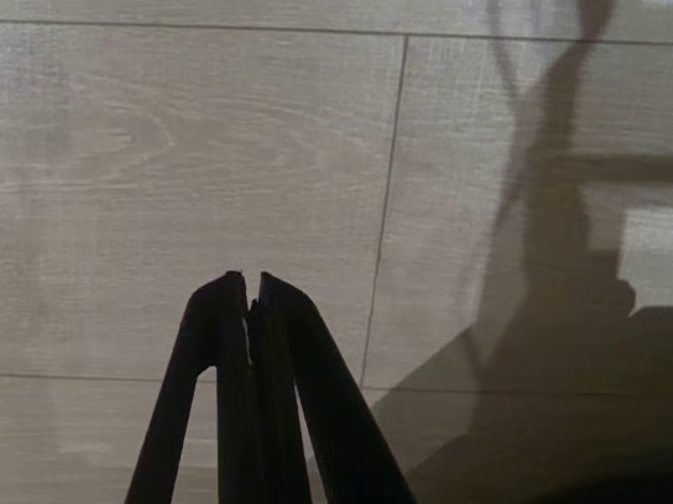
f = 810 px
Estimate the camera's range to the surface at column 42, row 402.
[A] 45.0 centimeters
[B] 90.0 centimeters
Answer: A
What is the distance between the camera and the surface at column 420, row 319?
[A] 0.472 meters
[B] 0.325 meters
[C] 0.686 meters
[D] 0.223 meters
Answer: A
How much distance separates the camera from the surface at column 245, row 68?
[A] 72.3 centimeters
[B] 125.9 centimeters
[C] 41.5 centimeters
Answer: C
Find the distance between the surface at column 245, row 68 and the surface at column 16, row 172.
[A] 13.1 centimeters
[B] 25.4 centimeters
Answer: A
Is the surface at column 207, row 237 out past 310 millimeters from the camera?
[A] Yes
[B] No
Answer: A
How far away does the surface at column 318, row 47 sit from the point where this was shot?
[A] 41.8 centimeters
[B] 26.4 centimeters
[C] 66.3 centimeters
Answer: A
